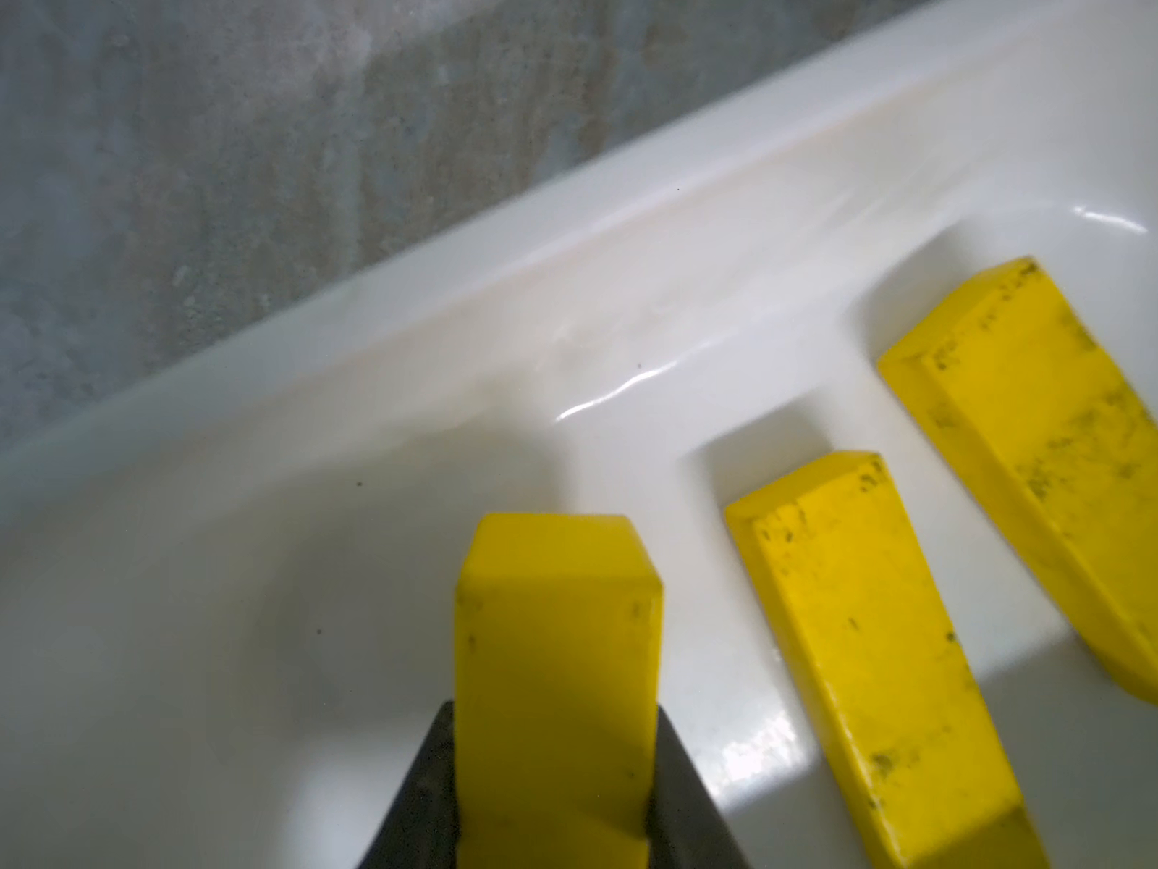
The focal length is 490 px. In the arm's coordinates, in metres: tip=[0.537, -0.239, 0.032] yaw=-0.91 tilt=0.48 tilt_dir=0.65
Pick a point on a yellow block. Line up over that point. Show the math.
Yellow block: pixel (821, 529)
Going straight down, the gripper lands at: (545, 719)
Error right in the picture ~ 0.053 m
Error up in the picture ~ 0.034 m
Picture right, in the arm's axes = (cos(yaw), sin(yaw)) = (cos(-0.91), sin(-0.91)) = (0.614, -0.790)
Picture up, in the arm's axes = (-sin(yaw), cos(yaw)) = (0.790, 0.614)
Move = error right * picture right + error up * picture up = 0.053 * (0.614, -0.790) + 0.034 * (0.790, 0.614) = (0.059, -0.021) m
Goal = tip + move = (0.537, -0.239) + (0.059, -0.021) = (0.596, -0.260) m
Distance to move = sqrt(0.059**2 + (-0.021)**2) = 0.063 m
Lined up before the move (within 0.02 m)? 0.063 >= 0.02, so no
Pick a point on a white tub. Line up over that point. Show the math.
White tub: pixel (155, 626)
Going straight down, the gripper lands at: (545, 719)
Error right in the picture ~ -0.086 m
Error up in the picture ~ 0.013 m
Picture right, in the arm's axes = (cos(yaw), sin(yaw)) = (cos(-0.91), sin(-0.91)) = (0.614, -0.790)
Picture up, in the arm's axes = (-sin(yaw), cos(yaw)) = (0.790, 0.614)
Move = error right * picture right + error up * picture up = -0.086 * (0.614, -0.790) + 0.013 * (0.790, 0.614) = (-0.043, 0.076) m
Goal = tip + move = (0.537, -0.239) + (-0.043, 0.076) = (0.494, -0.163) m
Distance to move = sqrt((-0.043)**2 + 0.076**2) = 0.087 m
Lined up before the move (within 0.02 m)? 0.087 >= 0.02, so no
